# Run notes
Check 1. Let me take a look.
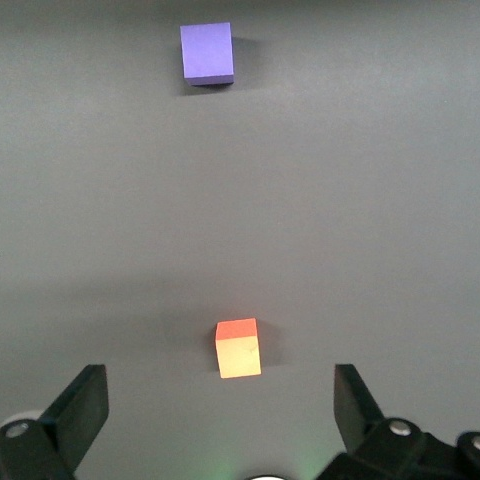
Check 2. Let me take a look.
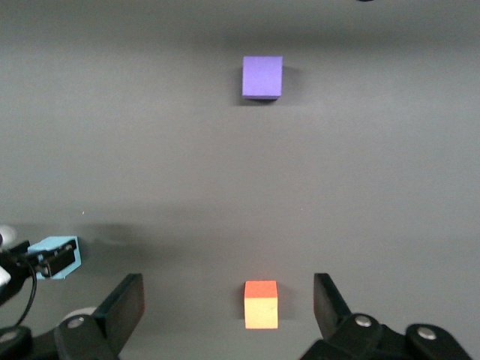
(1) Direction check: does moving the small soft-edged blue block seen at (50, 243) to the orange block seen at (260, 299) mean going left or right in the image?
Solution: right
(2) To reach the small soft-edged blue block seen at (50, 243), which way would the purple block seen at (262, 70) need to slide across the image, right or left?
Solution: left
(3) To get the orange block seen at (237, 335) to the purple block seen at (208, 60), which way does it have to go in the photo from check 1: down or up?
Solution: up
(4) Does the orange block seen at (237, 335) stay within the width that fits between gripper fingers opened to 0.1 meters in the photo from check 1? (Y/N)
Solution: Y
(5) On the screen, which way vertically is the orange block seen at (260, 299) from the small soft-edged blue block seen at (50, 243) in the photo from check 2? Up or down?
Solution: down
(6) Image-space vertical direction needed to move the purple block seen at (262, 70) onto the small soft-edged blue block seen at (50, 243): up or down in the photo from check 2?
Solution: down
